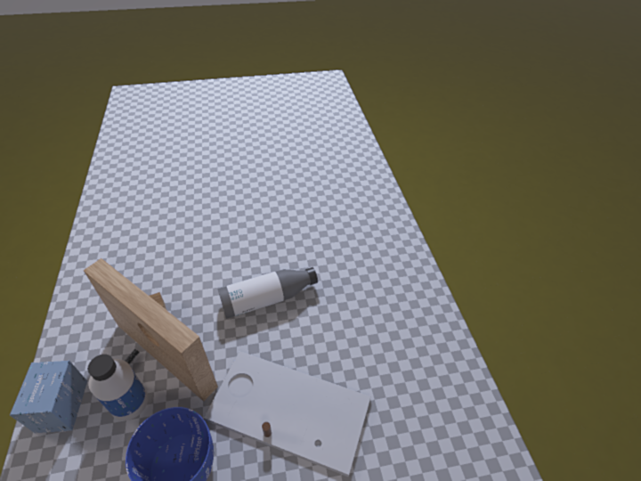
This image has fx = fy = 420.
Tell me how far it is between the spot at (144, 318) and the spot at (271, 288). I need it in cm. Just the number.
21.3
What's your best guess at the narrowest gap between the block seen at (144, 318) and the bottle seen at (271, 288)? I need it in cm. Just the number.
8.3
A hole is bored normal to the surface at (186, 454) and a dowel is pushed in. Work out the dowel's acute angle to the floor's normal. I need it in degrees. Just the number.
0
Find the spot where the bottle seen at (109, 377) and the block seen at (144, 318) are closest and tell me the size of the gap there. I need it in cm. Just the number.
3.9
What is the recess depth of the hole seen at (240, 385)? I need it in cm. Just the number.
0.5
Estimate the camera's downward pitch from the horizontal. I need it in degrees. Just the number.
47
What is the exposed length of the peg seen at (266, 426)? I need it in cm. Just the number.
2.6
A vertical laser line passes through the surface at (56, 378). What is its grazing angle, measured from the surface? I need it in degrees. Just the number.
90
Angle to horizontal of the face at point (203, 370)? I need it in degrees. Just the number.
90
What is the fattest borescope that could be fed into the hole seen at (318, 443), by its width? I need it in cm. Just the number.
1.0
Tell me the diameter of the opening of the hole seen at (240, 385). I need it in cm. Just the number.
3.7
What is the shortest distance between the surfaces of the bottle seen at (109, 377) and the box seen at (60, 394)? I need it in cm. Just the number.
4.2
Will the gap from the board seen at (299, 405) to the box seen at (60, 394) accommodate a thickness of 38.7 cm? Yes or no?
no
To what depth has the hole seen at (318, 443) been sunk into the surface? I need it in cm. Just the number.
0.6
